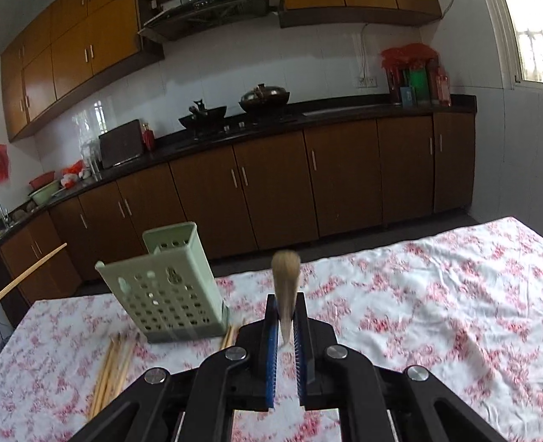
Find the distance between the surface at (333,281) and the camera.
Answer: 0.37 metres
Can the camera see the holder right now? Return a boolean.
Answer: True
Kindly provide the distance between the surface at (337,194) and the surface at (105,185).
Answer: 1.42 metres
